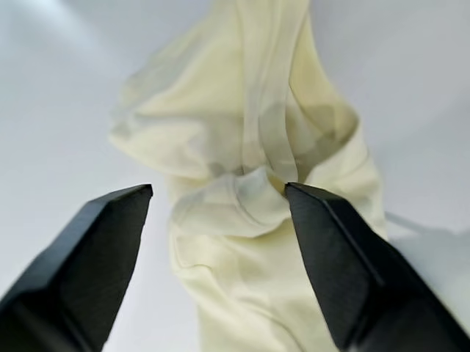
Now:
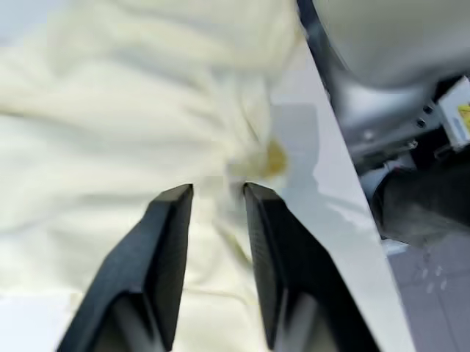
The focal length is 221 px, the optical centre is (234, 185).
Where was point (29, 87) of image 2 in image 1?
[183, 94]
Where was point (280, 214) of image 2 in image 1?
on the gripper
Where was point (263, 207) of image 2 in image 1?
on the gripper
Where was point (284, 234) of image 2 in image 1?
on the gripper
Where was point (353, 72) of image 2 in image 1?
out of view
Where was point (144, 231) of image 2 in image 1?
on the gripper
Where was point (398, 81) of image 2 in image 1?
out of view
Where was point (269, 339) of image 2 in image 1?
on the gripper
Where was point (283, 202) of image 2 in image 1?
on the gripper
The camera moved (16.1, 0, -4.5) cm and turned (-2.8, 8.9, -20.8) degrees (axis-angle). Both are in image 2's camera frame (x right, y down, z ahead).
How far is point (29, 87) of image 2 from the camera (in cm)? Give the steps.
Same point in image 1: (183, 94)
Lens distortion: small
Corrected for the turn = (183, 94) rotated by (2.8, -8.9, 20.8) degrees = (185, 58)
Parallax in x = 185 − 29 = 156 px
Pixels from centre = 185 − 234 = -49 px
Depth = (focal length × move right − pixels from centre × move ahead) ÷ parallax = (221 × 16.1 − (-49) × (-4.5)) ÷ 156 = (3558.1 − 220.5) ÷ 156 = 3337.6 ÷ 156 = 21.4 cm
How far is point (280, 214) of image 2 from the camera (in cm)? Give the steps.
Same point in image 1: it moves with the camera, so can't triangulate
Depth by eye ≈ 7.0 cm
